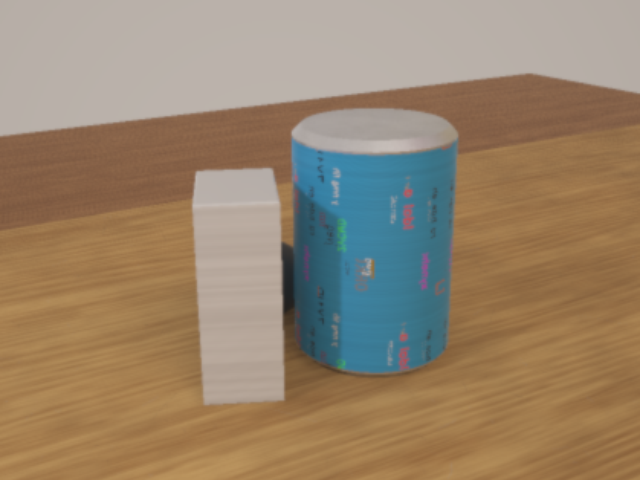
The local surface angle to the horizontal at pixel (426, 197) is 90 deg.
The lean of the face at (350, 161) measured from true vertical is 0 deg.
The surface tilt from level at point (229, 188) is 0 deg.
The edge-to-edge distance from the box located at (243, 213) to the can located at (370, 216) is 0.9cm.
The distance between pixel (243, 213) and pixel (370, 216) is 5.5cm.
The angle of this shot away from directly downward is 69 deg.
